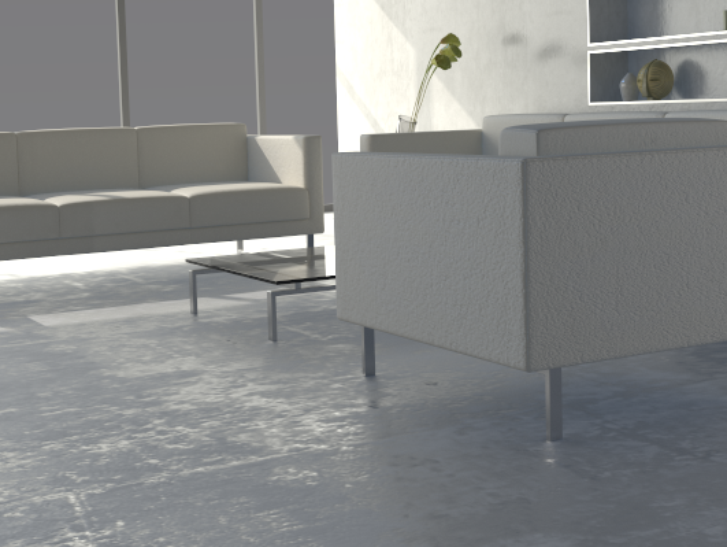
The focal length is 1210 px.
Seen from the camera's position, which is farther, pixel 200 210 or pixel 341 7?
pixel 341 7

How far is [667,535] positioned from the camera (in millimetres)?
2035

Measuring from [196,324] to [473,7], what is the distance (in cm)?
260

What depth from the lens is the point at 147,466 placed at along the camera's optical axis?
245 centimetres

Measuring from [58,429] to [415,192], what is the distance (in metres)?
0.98

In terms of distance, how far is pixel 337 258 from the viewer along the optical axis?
3.17m

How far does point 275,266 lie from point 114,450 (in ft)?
5.04

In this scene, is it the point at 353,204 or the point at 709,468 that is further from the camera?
the point at 353,204

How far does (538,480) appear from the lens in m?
2.33

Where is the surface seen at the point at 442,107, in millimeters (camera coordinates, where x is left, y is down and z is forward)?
(-405, -849, 6222)

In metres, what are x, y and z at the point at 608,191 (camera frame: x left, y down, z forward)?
(-0.51, -0.17, 2.58)

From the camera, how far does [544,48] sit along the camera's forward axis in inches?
216

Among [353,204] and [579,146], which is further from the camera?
[353,204]

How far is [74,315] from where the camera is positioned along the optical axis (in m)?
4.30

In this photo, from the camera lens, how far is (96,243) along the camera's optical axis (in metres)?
4.91

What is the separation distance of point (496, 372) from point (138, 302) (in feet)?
5.89

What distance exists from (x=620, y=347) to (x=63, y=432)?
1.24 m

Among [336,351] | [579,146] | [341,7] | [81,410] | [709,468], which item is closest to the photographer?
[709,468]

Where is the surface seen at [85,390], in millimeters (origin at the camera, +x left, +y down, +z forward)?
(724, 303, 3141)

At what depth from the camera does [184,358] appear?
11.5 ft

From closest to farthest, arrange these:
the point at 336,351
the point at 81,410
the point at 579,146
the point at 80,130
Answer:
the point at 579,146 < the point at 81,410 < the point at 336,351 < the point at 80,130

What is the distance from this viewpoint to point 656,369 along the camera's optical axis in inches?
128

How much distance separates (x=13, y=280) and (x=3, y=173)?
18.7 inches
